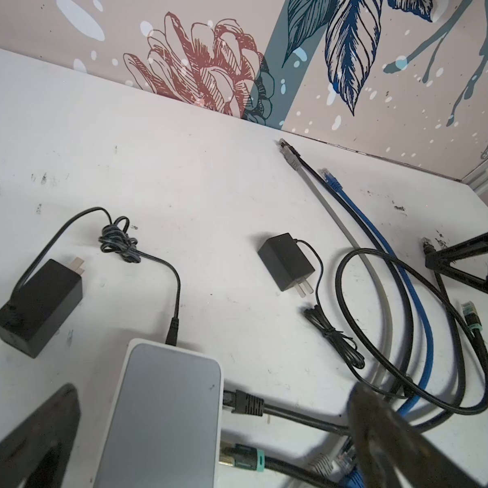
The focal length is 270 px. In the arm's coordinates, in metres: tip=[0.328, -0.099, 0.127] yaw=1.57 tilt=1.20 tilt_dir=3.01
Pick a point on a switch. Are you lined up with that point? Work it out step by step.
Switch: pixel (160, 422)
Spot straight below the gripper: (156, 437)
Error right in the image: about 0.002 m
Error up in the image: about 0.008 m
Image right, in the arm's axes = (cos(yaw), sin(yaw)) = (cos(1.57), sin(1.57)) = (0.001, 1.000)
Image up, in the arm's axes = (-sin(yaw), cos(yaw)) = (-1.000, 0.001)
Move = error right * image right + error up * image up = 0.002 * (0.001, 1.000) + 0.008 * (-1.000, 0.001) = (-0.008, 0.002) m
Target = tip + move = (0.328, -0.099) + (-0.008, 0.002) = (0.320, -0.097) m
Length of the move = sqrt((-0.008)^2 + 0.002^2) = 0.008 m
Lined up (within 0.02 m)? 0.008 < 0.02, so yes
